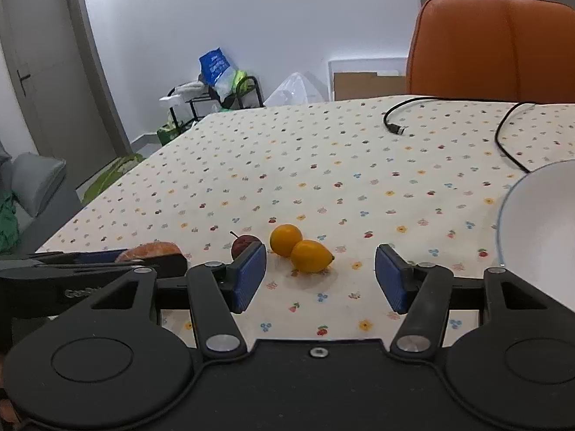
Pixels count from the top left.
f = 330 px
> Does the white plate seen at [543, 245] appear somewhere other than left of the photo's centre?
yes
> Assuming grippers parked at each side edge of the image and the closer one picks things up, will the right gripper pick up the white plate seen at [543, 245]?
yes
